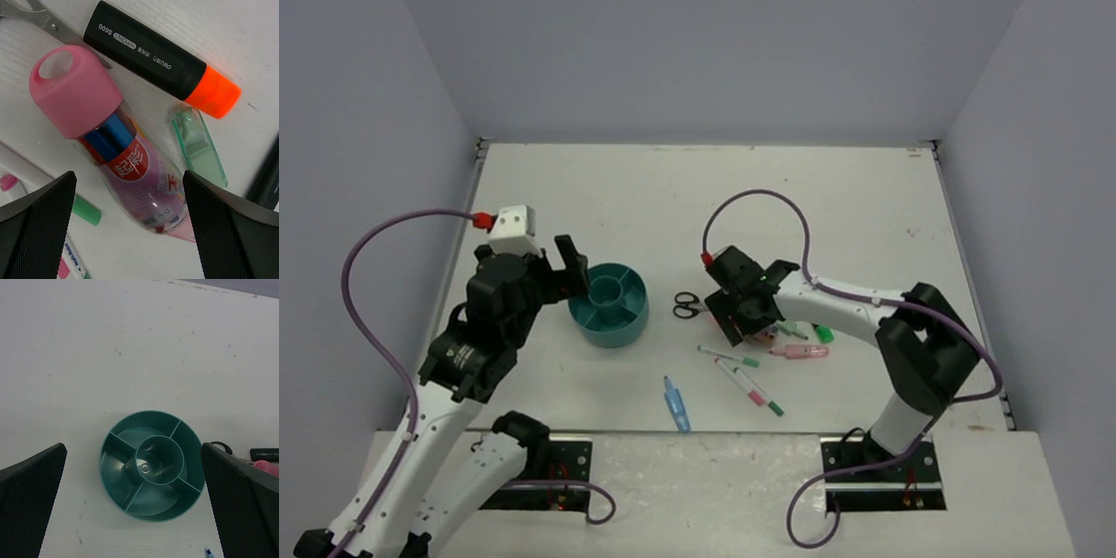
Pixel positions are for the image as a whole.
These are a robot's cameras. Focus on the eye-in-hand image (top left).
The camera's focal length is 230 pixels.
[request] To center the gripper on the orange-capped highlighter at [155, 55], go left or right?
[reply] right
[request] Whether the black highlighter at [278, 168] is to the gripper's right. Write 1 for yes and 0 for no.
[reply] 1
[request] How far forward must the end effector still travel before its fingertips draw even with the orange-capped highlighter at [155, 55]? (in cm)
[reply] 4.2 cm
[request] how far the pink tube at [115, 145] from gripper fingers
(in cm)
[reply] 3.1 cm
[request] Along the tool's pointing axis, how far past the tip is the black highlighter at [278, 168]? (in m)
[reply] 0.023 m
